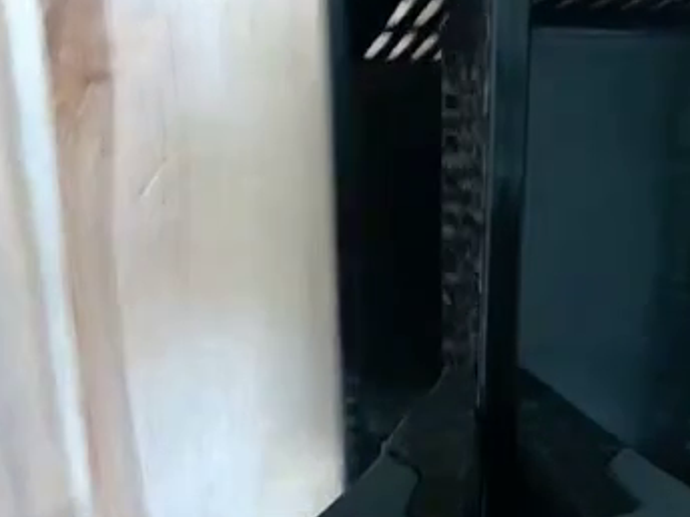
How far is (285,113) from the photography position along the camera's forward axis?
0.203 meters

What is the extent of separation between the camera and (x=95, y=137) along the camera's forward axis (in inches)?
7.62

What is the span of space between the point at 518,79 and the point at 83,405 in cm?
17.0

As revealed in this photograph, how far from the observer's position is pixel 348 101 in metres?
0.199

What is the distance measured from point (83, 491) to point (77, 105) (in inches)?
4.49

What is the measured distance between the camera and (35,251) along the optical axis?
7.64 inches

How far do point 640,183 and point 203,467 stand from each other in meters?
0.166

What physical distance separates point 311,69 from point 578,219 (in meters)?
0.094

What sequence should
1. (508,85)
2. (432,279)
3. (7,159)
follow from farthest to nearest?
(432,279) > (7,159) > (508,85)

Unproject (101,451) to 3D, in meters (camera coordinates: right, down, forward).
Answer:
(-0.073, 0.059, 0.204)

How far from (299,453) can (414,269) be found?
73 mm

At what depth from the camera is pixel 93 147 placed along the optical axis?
0.635 ft

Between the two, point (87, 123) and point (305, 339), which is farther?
point (305, 339)

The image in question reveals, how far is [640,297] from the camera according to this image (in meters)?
0.203

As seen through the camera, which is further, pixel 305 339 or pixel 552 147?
pixel 305 339

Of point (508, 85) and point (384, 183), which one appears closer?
point (508, 85)

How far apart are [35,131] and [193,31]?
5.1 centimetres

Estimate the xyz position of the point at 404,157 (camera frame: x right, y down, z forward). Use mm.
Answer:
(19, -32, 204)

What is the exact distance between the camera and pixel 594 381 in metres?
0.208

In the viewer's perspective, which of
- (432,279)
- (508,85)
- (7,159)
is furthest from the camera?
(432,279)

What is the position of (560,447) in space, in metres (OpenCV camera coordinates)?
(0.025, 0.022, 0.072)

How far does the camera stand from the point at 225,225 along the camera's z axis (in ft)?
0.668

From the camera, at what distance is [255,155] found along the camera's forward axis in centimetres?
20.3
